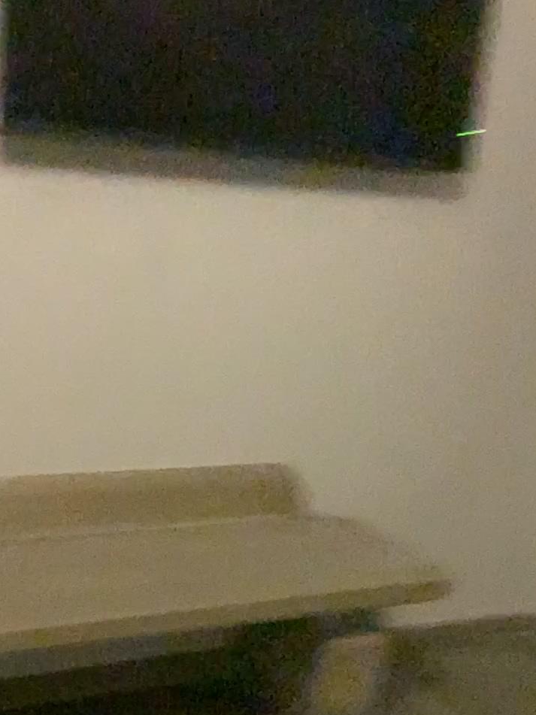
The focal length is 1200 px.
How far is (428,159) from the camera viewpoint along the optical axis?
127 inches

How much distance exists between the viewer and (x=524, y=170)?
3.49m

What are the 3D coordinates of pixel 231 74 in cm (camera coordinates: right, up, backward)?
(-9, 66, -290)

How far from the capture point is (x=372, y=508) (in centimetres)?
349

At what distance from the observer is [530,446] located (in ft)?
12.1

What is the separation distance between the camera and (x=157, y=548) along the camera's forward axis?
288cm

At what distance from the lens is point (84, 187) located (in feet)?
9.36

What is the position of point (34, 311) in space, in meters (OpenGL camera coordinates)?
(-0.55, 0.11, -2.85)

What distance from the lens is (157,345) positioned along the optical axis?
3029mm

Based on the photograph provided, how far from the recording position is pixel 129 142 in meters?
2.84

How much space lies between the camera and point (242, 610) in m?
2.65
